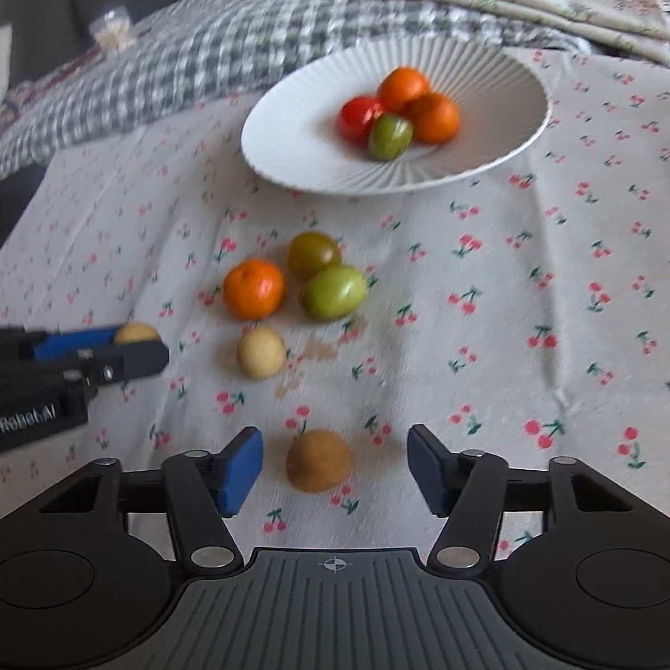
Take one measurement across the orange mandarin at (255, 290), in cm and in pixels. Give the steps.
Real size ≈ 3.7 cm
Edge pixels: (220, 290), (285, 290)
Size in pixels = 285 - 220 = 65 px
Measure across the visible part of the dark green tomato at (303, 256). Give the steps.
Real size ≈ 3.0 cm
Edge pixels: (287, 266), (334, 240)
Size in pixels = √((334 - 287)² + (266 - 240)²) = 54 px
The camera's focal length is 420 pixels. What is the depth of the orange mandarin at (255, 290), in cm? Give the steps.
Distance from the camera = focal length · real size / size in pixels = 420 · 3.7 / 65 = 23.9 cm
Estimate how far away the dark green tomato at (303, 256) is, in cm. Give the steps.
Distance from the camera = focal length · real size / size in pixels = 420 · 3.0 / 54 = 23.3 cm
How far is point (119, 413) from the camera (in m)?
0.228
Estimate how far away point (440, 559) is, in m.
0.057
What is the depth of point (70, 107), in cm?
45.1
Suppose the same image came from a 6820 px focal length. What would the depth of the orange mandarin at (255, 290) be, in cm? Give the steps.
Distance from the camera = focal length · real size / size in pixels = 6820 · 3.7 / 65 = 388.2 cm
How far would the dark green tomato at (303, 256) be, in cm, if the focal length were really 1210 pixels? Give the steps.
Distance from the camera = focal length · real size / size in pixels = 1210 · 3.0 / 54 = 67.2 cm
